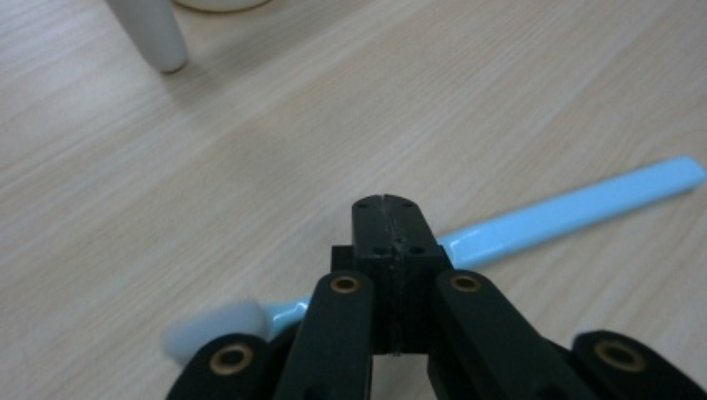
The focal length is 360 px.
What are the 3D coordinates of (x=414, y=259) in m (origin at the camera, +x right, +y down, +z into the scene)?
(0.012, 0.012, 0.075)

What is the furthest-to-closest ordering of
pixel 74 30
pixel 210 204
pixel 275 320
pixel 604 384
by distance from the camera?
1. pixel 74 30
2. pixel 210 204
3. pixel 275 320
4. pixel 604 384

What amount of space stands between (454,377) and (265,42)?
14.7 cm

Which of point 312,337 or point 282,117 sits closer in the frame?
point 312,337

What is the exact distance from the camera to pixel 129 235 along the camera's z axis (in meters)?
0.12

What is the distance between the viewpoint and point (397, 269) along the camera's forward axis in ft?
0.25

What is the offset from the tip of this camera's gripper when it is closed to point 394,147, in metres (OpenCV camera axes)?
(0.005, -0.027, 0.021)

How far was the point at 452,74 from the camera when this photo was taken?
0.498ft

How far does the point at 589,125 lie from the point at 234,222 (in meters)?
0.14

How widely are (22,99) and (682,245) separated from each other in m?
0.24

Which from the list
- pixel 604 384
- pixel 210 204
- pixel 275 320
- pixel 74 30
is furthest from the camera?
pixel 74 30

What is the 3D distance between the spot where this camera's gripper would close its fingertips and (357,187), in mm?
20

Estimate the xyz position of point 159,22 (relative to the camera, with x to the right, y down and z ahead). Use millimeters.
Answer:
(-69, -63, 127)

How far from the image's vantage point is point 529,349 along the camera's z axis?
2.10 inches

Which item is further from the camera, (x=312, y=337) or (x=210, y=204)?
(x=210, y=204)

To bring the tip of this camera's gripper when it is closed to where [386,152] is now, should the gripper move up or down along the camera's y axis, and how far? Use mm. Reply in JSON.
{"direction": "up", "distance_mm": 25}

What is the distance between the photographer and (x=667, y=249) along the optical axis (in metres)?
0.12

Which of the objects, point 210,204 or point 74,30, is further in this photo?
point 74,30

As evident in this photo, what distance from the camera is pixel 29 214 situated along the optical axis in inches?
4.62

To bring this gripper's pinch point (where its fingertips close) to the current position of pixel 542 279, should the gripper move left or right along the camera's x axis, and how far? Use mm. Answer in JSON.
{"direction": "right", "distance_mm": 51}

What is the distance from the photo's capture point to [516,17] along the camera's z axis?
0.556ft

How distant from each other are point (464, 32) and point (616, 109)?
0.233 ft

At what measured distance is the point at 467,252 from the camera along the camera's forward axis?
111 millimetres

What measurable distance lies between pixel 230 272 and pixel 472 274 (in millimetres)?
74

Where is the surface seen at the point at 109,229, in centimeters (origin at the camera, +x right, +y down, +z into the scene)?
(-7.9, 0.9, 11.7)

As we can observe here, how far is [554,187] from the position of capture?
13.0 centimetres

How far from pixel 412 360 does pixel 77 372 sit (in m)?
0.09
